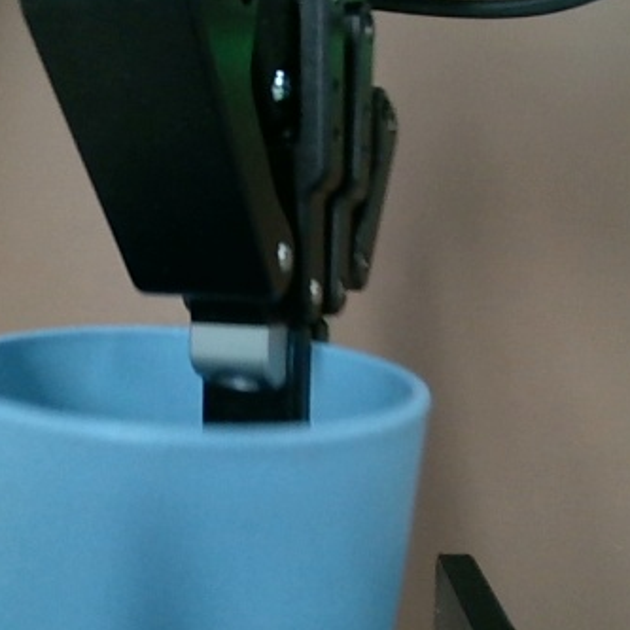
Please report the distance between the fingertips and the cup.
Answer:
60 millimetres
